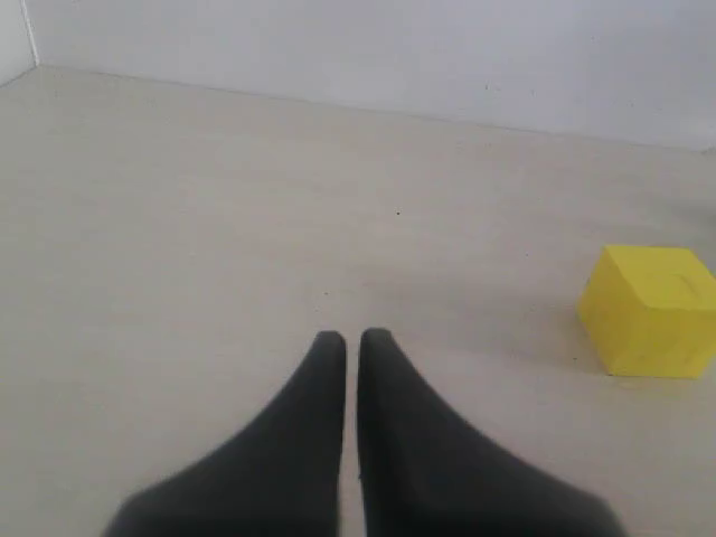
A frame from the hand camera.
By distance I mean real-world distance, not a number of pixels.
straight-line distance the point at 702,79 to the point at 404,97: 31.2 cm.
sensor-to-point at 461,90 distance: 62.2 cm.
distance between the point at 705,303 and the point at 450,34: 38.0 cm.
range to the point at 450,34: 58.7 cm.
